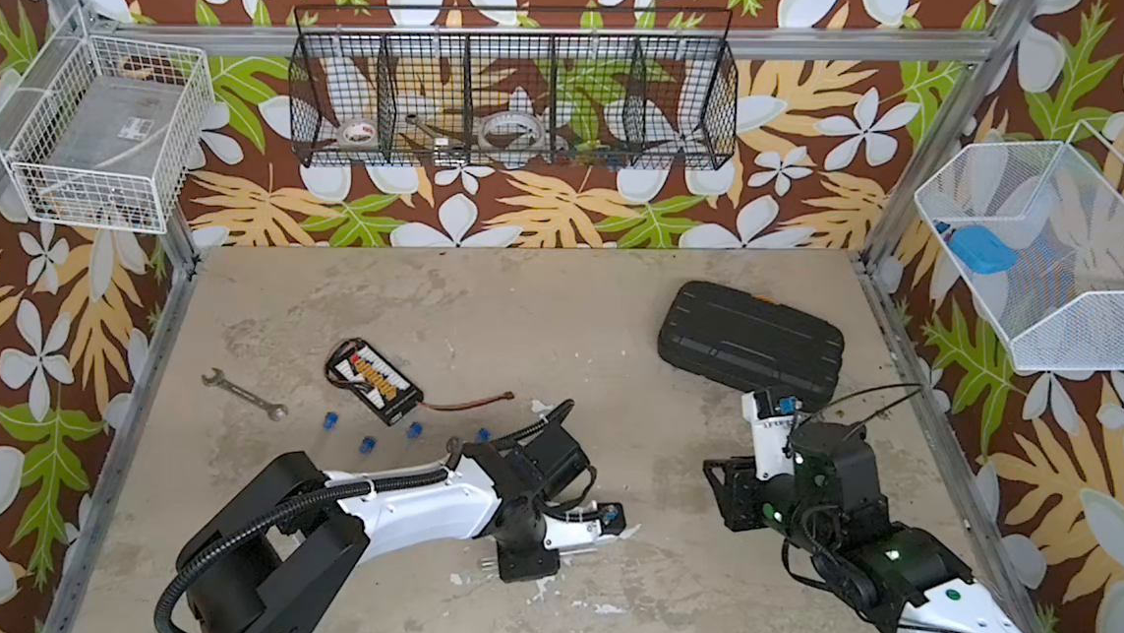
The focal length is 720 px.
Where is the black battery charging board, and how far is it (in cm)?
(395, 398), 103.4 cm
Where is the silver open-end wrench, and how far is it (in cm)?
(275, 411), 103.1 cm
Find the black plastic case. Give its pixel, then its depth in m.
(715, 334), 1.050 m
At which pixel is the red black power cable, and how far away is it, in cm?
(510, 394), 104.4 cm
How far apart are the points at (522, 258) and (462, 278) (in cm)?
11.1
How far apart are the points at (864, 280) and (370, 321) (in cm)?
83.8
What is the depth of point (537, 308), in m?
1.17
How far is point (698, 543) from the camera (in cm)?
91.8
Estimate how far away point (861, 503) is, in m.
0.61
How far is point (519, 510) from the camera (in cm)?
67.1
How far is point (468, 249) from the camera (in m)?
1.25
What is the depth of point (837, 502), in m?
0.62
